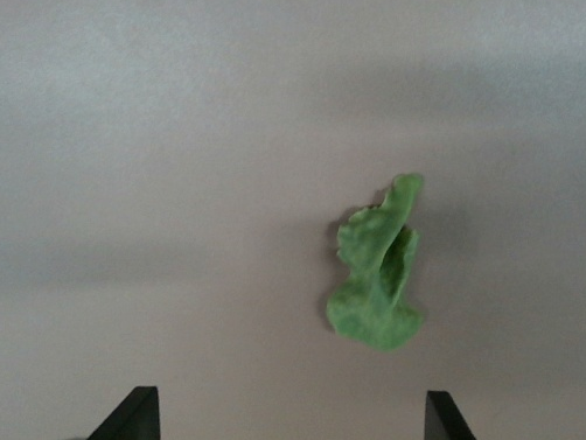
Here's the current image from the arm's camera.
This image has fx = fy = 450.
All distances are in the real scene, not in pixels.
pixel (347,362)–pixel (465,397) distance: 0.107 m
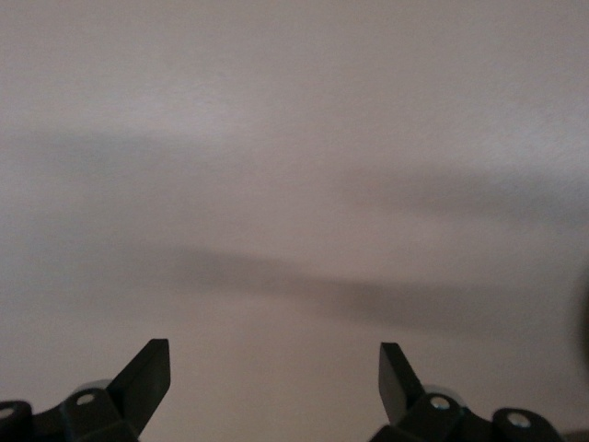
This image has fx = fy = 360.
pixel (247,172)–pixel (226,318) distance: 0.115 m
